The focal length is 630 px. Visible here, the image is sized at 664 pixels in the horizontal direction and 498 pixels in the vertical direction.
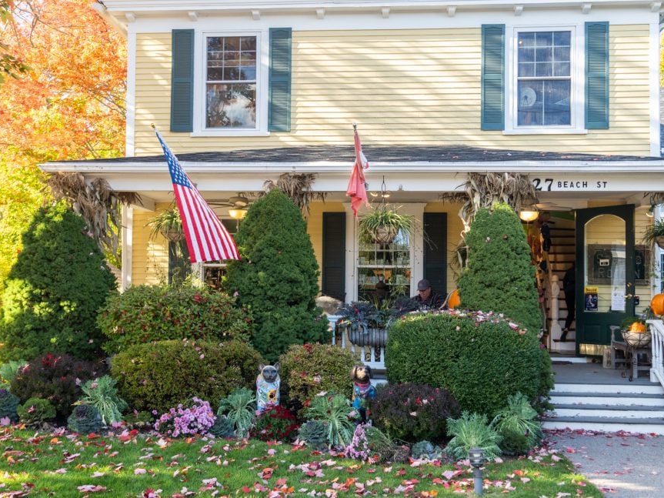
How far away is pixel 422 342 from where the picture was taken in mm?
7109

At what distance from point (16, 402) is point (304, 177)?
14.8 feet

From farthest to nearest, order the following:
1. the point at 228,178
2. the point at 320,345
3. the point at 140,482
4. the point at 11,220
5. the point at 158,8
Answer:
the point at 11,220, the point at 158,8, the point at 228,178, the point at 320,345, the point at 140,482

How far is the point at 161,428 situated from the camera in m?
6.84

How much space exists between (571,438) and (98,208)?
274 inches

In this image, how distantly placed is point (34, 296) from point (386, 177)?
491cm

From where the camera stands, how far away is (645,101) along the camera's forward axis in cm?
1030

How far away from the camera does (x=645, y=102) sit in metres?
10.3

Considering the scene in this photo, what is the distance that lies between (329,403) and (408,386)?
0.87 m

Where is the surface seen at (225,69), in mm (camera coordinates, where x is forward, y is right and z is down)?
(10855, -1824, -3079)

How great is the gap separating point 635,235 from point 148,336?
8030mm

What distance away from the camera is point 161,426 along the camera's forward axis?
6.84 metres

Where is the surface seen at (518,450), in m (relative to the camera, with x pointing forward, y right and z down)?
(6.39, 1.88, 2.03)

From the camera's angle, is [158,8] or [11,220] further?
[11,220]

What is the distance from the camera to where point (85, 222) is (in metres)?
8.70

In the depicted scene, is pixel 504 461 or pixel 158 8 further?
pixel 158 8

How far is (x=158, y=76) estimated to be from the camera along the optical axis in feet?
35.7

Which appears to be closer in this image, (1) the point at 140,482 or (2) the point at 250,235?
(1) the point at 140,482

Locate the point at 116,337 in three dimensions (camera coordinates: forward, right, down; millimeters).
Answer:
(7915, -2702, 1110)

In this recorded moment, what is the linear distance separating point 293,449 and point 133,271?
5961 mm

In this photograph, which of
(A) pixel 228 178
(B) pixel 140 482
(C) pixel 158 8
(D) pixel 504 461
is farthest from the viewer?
(C) pixel 158 8

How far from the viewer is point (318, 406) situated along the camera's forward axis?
6.69 m

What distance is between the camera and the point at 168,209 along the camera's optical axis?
34.7ft
